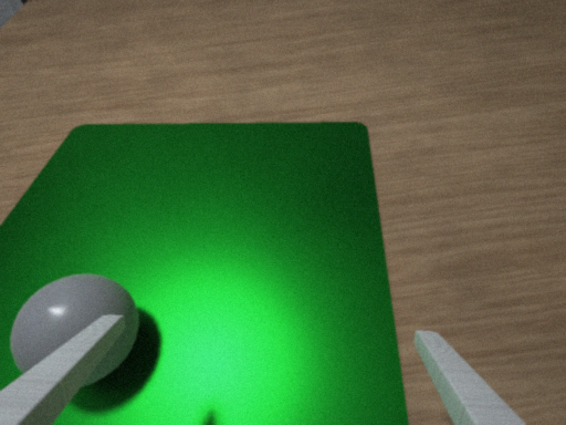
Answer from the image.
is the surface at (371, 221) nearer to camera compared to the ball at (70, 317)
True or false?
false

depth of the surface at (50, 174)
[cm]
29.0cm

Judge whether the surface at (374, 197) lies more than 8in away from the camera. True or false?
true

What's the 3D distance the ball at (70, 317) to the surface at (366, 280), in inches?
6.4in

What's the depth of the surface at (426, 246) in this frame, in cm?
22.2cm

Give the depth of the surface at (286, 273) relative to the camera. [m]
0.214m

